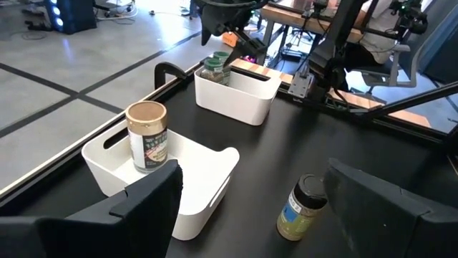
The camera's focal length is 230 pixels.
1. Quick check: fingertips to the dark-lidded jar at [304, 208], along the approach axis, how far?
0.151 m
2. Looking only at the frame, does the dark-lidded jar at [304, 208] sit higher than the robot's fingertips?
no
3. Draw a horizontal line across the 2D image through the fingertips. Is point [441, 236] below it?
yes
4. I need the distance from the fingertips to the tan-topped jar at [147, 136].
0.269 m
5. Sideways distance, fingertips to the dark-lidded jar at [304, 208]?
right: 0.084 m
